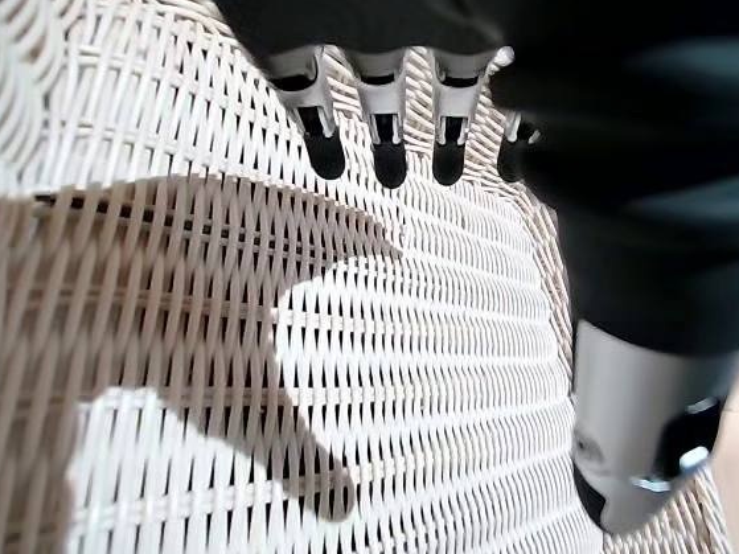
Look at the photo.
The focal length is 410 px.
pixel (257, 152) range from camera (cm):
16.3
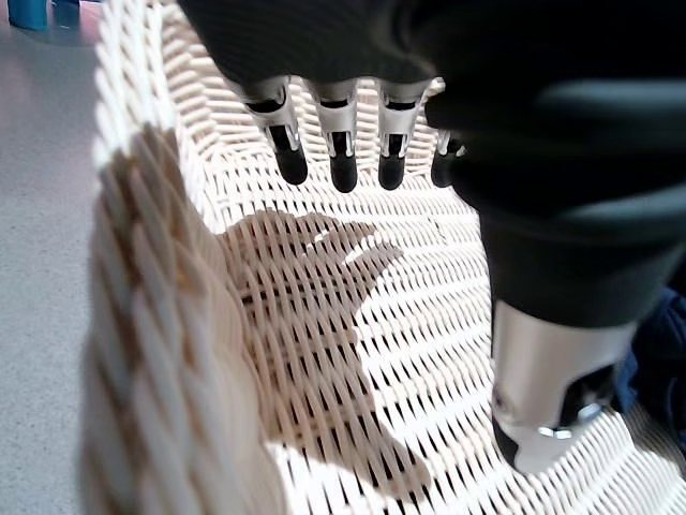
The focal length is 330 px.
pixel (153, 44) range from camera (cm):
10.0
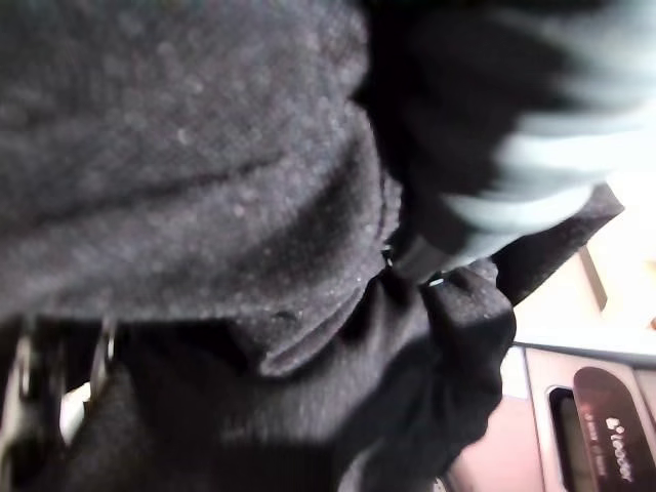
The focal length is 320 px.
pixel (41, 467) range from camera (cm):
7.3
